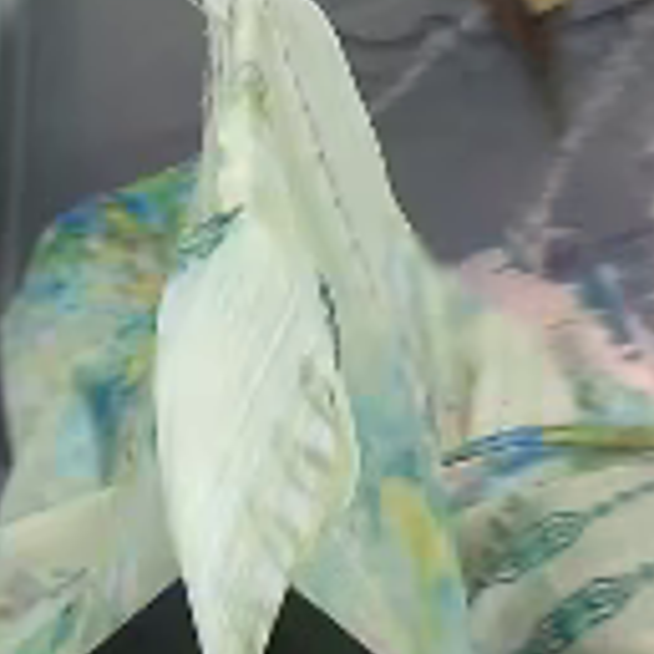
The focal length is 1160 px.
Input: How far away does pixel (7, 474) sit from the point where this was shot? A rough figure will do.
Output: Relative to the camera, pixel (7, 474) sits at a depth of 0.60 metres.
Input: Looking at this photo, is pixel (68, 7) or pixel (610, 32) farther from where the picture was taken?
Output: Of pixel (68, 7) and pixel (610, 32), the one with the larger depth is pixel (68, 7).
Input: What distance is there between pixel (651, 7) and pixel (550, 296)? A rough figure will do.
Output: The vector from pixel (651, 7) to pixel (550, 296) has a length of 0.23 metres.
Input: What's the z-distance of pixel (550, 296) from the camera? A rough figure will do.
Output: The range from the camera to pixel (550, 296) is 0.55 metres.
